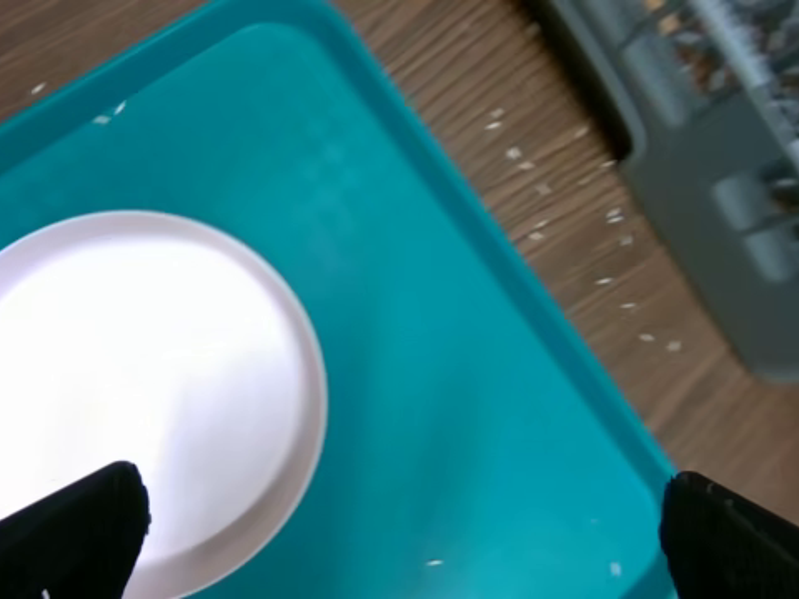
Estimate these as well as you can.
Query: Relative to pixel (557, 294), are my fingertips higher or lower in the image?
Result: Lower.
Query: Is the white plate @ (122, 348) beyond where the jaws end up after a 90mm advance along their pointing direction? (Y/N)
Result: Y.
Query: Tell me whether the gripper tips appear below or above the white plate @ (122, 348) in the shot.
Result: Below.
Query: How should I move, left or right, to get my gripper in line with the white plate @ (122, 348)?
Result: Left.
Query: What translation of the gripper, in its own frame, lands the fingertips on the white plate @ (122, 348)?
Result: Left 143mm, down 69mm and forward 162mm.
